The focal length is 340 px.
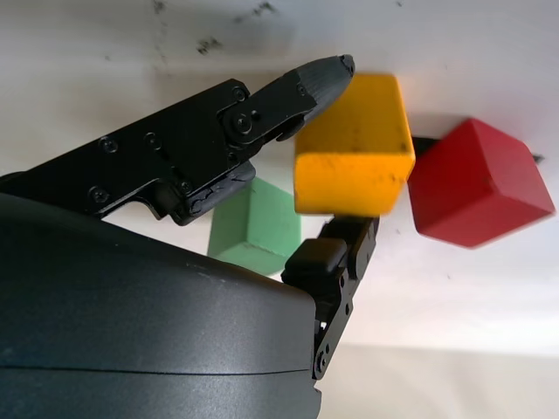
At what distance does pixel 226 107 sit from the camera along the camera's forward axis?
90mm

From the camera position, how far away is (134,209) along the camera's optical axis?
25.2 cm

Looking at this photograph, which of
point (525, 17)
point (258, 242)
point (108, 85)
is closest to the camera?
point (525, 17)

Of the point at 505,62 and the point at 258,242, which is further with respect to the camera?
the point at 258,242

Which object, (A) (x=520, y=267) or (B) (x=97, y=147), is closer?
(B) (x=97, y=147)

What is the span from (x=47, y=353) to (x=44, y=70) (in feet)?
0.527

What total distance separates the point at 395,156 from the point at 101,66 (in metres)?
0.137

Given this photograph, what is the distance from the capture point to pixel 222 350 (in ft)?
0.226

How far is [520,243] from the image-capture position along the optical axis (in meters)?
0.297

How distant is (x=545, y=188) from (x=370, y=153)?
0.341 ft

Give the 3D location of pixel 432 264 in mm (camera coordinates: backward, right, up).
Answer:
(-340, 145, -53)

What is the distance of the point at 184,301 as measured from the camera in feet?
0.206

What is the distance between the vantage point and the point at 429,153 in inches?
7.49

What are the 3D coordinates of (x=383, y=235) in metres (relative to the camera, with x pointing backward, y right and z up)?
(-0.289, 0.082, -0.021)

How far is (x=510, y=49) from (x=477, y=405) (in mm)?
856

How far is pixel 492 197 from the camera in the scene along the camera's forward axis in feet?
0.499

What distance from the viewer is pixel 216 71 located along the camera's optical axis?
157mm

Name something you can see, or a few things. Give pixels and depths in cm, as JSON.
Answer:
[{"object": "yellow block", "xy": [354, 144], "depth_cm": 14.0}]
